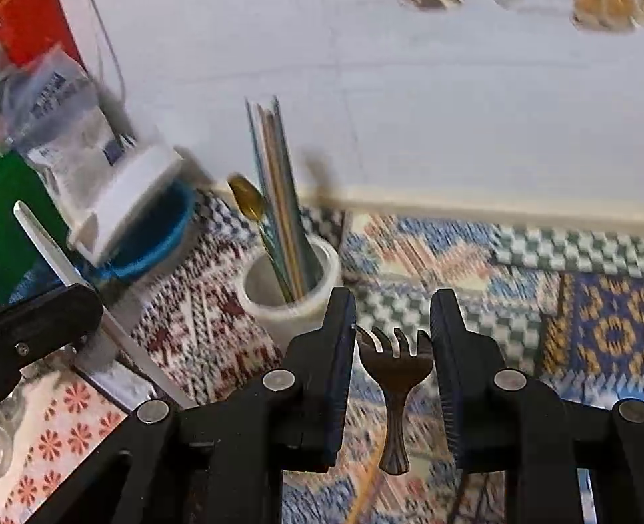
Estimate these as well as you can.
Out of the spot at pixel (263, 352) and the spot at pixel (587, 356), which is closer in? -> The spot at pixel (587, 356).
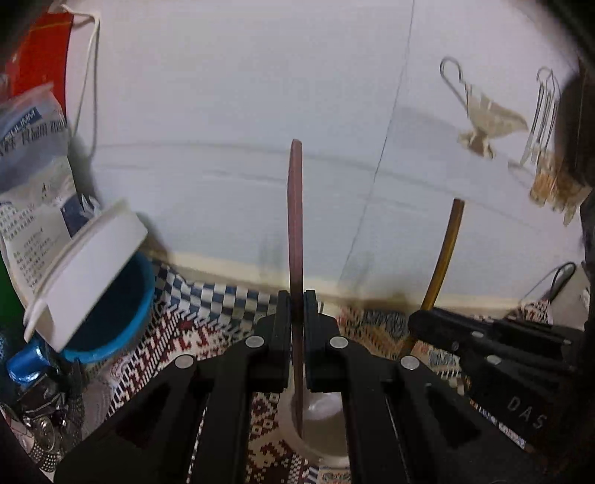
Out of the spot at pixel (389, 133) and the spot at pixel (132, 196), which is closer in? -> The spot at pixel (389, 133).
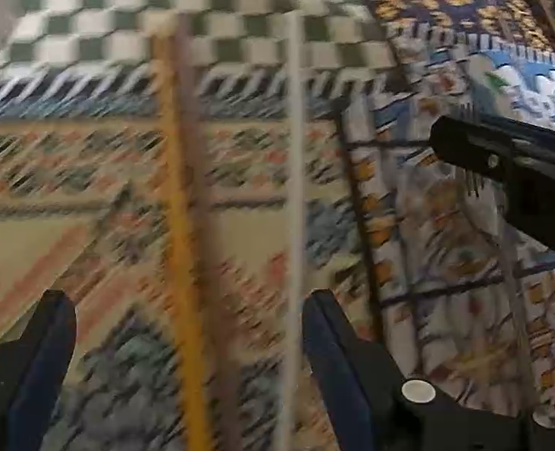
Out of the spot at pixel (415, 308) and the spot at pixel (375, 425), which is closer in? -> The spot at pixel (375, 425).
